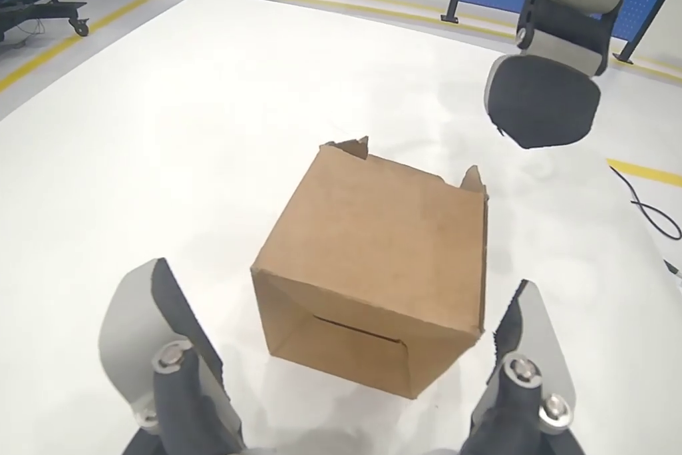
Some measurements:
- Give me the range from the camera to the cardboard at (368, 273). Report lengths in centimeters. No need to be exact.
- I'd estimate 11 centimeters.
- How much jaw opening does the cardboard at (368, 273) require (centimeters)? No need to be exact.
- I'd estimate 8 centimeters.
